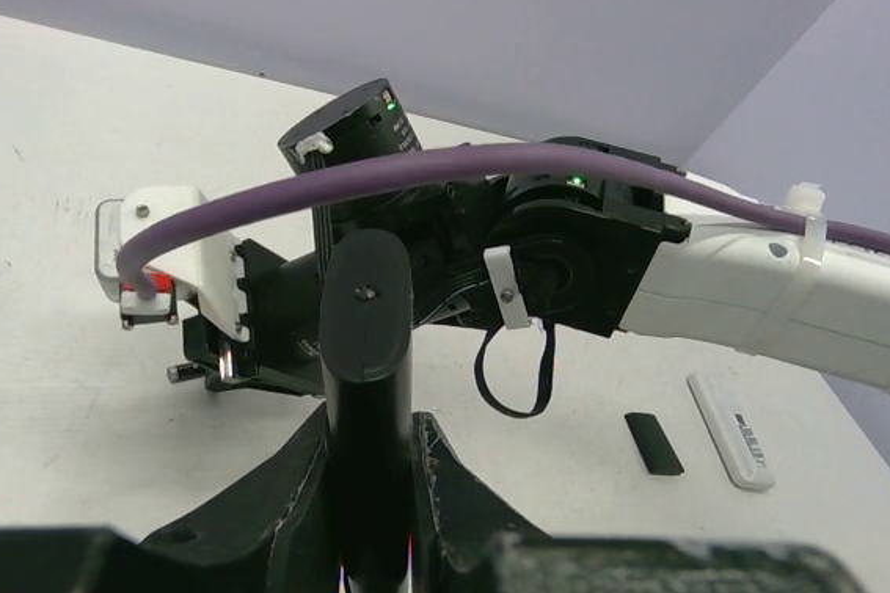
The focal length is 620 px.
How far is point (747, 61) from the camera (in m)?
0.878
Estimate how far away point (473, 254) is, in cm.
26.0
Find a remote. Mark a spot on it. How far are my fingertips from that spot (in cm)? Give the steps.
Where the fingertips would meet: pixel (377, 421), depth ≈ 14.9 cm
Remote: pixel (727, 422), depth ≈ 61.5 cm
Ahead = object depth - fingertip depth = 61.5 - 14.9 = 46.6 cm
Right of the fingertips ≈ 33.5 cm
Down from the fingertips ≈ 5.5 cm
Straight-line distance = sqrt(ahead^2 + right^2 + down^2) = sqrt(46.6^2 + 33.5^2 + 5.5^2) = 57.7 cm
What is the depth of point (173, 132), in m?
0.562
